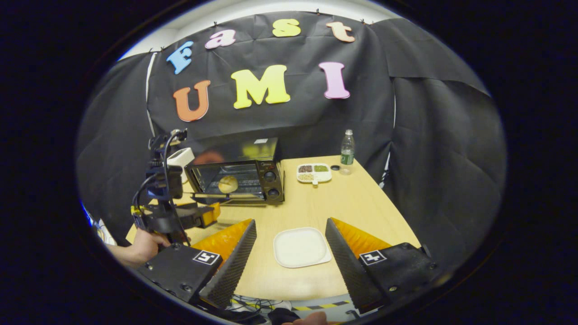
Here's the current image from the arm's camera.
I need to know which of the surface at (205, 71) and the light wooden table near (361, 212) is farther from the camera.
the surface at (205, 71)
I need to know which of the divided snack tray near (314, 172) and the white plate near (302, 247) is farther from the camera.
the divided snack tray
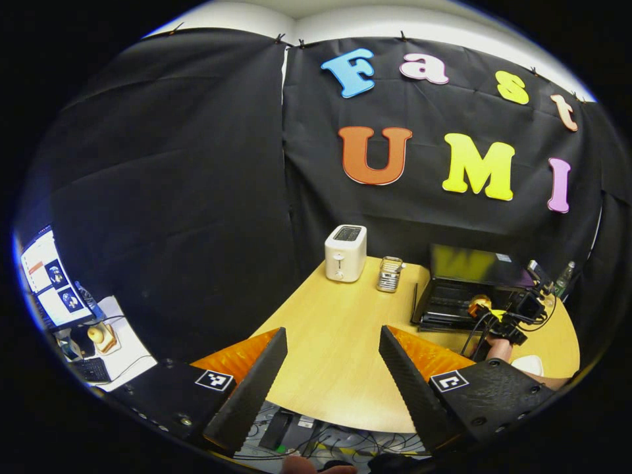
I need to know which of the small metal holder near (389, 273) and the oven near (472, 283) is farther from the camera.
the small metal holder
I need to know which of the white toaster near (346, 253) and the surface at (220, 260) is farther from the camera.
the surface at (220, 260)
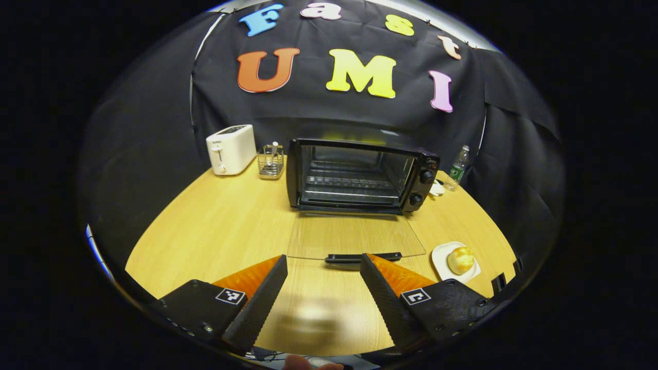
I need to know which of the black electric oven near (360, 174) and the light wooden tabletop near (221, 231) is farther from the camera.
the black electric oven
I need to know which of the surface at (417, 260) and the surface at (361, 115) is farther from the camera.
the surface at (361, 115)
